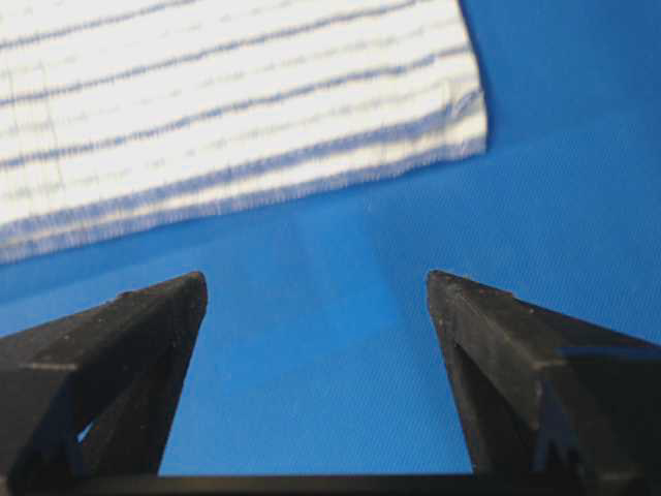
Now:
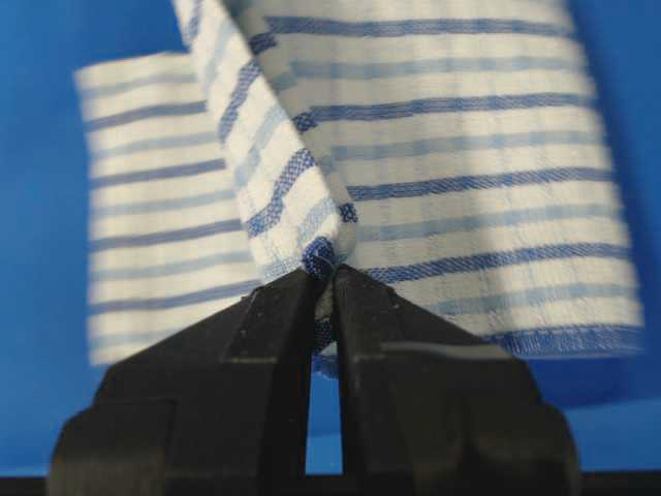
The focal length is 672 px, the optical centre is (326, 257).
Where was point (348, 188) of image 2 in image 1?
out of view
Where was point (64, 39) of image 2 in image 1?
out of view
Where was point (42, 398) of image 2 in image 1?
out of view
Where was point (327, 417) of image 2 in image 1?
out of view
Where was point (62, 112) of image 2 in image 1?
out of view
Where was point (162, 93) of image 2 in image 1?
out of view
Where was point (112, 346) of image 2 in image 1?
out of view
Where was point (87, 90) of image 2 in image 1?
out of view
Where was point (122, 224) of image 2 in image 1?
out of view
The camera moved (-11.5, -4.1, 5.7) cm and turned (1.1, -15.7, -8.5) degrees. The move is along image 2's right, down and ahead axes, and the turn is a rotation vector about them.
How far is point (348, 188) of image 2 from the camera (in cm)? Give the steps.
In image 1: out of view, so can't triangulate
Depth ≈ 24.1 cm
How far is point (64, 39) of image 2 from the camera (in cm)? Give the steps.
In image 1: out of view, so can't triangulate
Depth ≈ 30.8 cm
